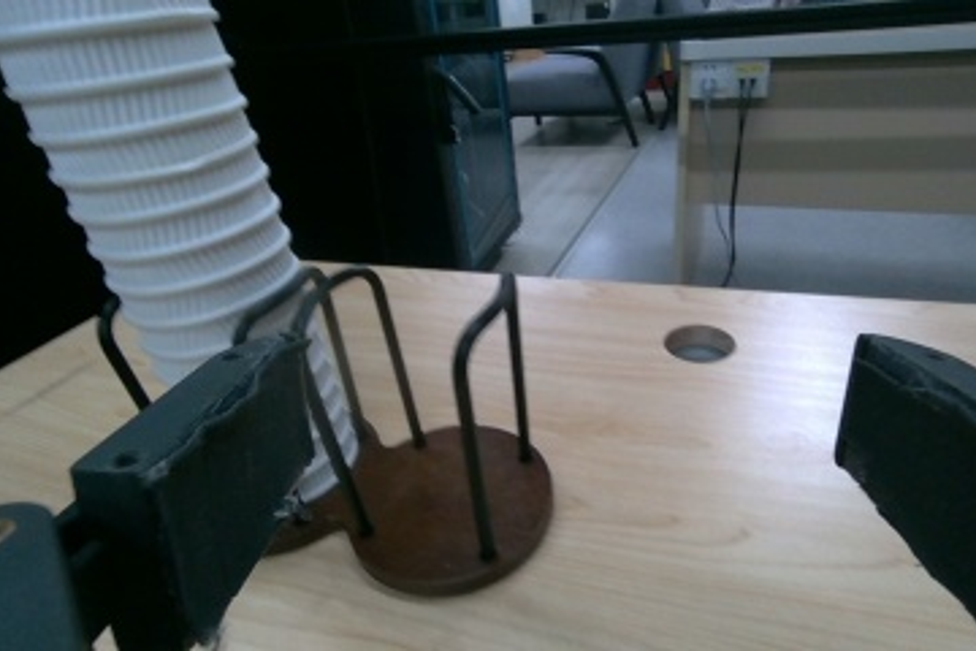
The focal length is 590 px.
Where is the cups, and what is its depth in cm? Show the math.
Position in the image: (155, 174)
Edges: (67, 194), (246, 103)
Size in pixels = √((246 - 67)² + (194 - 103)²) = 201 px
Real size ≈ 7.5 cm
Distance = focal length · real size / size in pixels = 590 · 7.5 / 201 = 22.0 cm
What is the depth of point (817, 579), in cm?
25.9
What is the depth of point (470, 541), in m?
0.280
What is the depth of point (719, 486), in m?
0.309
